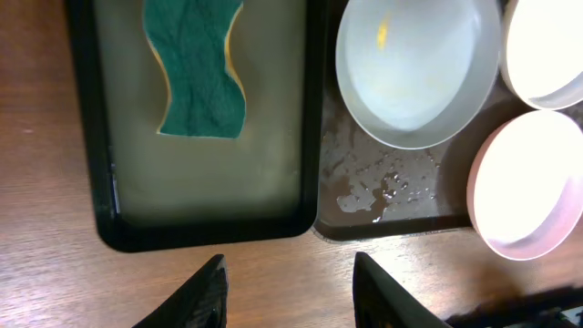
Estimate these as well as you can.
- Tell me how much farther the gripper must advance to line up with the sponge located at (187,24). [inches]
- Roughly 6.9 in.
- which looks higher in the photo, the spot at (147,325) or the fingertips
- The fingertips are higher in the photo.
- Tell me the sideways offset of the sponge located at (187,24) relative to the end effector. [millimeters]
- Approximately 79 mm to the left.
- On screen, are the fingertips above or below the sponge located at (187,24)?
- In the image, the fingertips are below the sponge located at (187,24).
